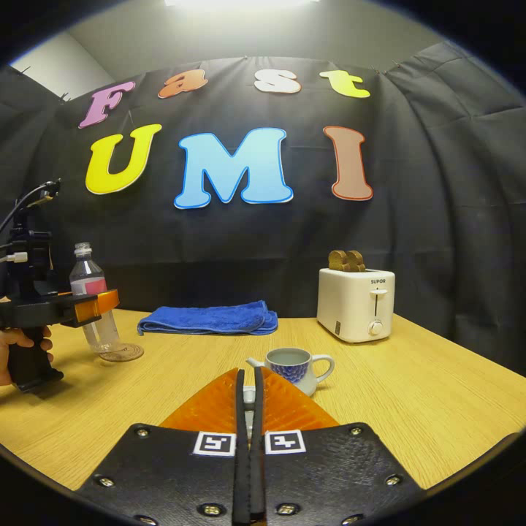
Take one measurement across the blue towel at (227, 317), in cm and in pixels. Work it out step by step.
Actual size ≈ 34.9 cm
Opposite edges: (145, 317), (277, 317)
Size in the image = 277 - 145 = 132 px
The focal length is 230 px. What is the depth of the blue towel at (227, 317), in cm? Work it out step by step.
Depth = focal length * actual size / size in the image = 230 * 34.9 / 132 = 60.8 cm
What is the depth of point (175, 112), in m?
0.664
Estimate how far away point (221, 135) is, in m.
0.654
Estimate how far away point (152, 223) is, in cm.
67.6
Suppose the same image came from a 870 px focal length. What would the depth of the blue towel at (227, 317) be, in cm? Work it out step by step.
Depth = focal length * actual size / size in the image = 870 * 34.9 / 132 = 230.0 cm
